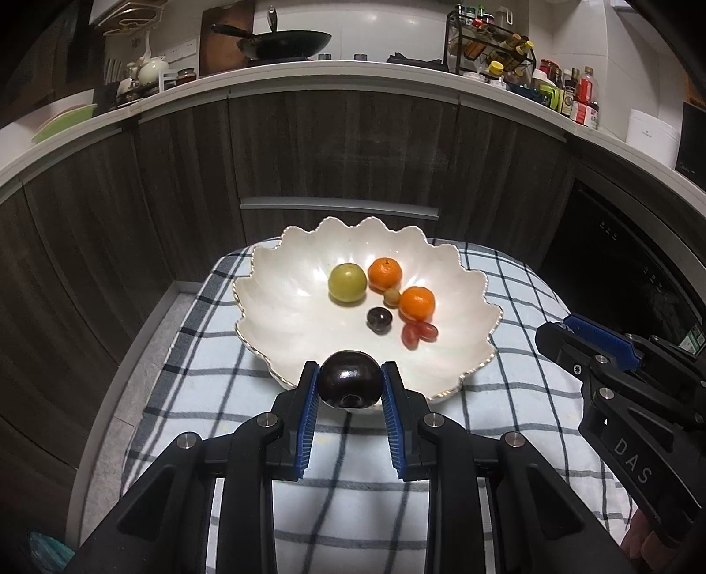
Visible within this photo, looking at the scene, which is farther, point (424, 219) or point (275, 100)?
point (424, 219)

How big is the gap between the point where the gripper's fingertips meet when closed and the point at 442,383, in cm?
13.6

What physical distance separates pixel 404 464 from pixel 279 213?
30.86 inches

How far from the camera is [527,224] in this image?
699 millimetres

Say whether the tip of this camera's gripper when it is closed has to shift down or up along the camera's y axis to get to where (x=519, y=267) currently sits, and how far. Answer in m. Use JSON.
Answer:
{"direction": "up", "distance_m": 0.096}

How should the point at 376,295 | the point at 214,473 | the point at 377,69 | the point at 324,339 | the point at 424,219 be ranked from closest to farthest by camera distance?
the point at 214,473 → the point at 324,339 → the point at 376,295 → the point at 377,69 → the point at 424,219

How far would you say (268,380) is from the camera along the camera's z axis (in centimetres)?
26.1

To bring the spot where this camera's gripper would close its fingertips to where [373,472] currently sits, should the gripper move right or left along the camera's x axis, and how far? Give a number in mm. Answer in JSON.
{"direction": "right", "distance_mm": 21}

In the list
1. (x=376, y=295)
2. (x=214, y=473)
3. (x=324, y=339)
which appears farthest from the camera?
(x=376, y=295)

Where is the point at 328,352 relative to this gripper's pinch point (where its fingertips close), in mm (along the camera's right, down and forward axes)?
(-23, 20, 155)

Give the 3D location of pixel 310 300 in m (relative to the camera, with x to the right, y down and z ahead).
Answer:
(-0.049, 0.000, 0.341)

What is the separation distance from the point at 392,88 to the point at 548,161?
486mm

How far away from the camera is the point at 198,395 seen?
0.778ft

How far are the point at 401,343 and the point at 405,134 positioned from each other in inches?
21.56

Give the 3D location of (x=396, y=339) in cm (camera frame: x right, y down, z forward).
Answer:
(5.3, 4.4, 30.3)

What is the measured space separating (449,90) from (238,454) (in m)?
0.744

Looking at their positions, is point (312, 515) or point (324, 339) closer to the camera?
point (312, 515)

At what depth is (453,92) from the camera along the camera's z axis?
48.3cm

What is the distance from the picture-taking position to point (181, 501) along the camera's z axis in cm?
4.0

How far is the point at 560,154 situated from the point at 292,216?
2.729 ft

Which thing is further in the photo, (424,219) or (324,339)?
(424,219)

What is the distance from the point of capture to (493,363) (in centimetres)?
28.7

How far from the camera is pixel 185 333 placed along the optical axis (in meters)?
0.287

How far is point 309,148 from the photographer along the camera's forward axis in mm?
621

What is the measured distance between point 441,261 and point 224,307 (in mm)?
296

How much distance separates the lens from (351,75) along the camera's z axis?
47.8 centimetres

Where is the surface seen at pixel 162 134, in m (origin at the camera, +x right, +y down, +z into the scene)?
(-0.564, -0.501, 0.555)
